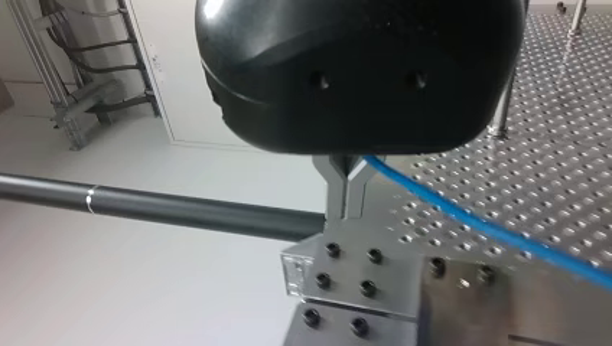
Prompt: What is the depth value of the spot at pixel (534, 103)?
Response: 48cm

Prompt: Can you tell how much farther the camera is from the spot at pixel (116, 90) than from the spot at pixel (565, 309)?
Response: 174cm

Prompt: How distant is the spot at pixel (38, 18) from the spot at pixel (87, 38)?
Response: 21cm

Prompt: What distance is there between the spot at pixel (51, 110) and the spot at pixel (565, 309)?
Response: 245cm

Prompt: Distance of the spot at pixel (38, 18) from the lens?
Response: 168cm

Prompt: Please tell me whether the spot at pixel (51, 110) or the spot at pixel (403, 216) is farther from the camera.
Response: The spot at pixel (51, 110)

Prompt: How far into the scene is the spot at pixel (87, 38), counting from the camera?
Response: 186cm

